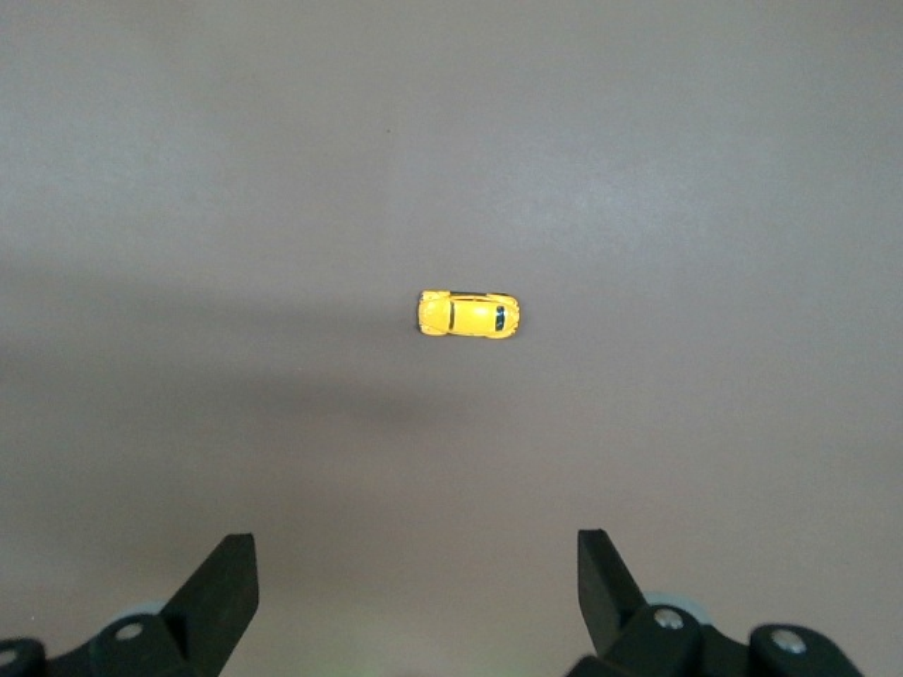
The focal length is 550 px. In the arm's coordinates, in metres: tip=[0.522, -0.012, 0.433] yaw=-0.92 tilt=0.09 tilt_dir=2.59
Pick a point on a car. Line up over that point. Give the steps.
Car: pixel (469, 313)
Where the gripper would land: (475, 337)
Offset right in the image ≈ -0.006 m
Offset up in the image ≈ 0.026 m
Image right, in the arm's axes = (cos(yaw), sin(yaw)) = (cos(-0.92), sin(-0.92)) = (0.606, -0.796)
Image up, in the arm's axes = (-sin(yaw), cos(yaw)) = (0.796, 0.606)
Move = offset right · image right + offset up · image up = -0.006 · (0.606, -0.796) + 0.026 · (0.796, 0.606) = (0.017, 0.021) m
Target = tip + move = (0.522, -0.012) + (0.017, 0.021) = (0.539, 0.009) m
Length of the move = √(0.017² + 0.021²) = 0.027 m
Lined up already (within 0.02 m)? 0.027 ≥ 0.02, so no
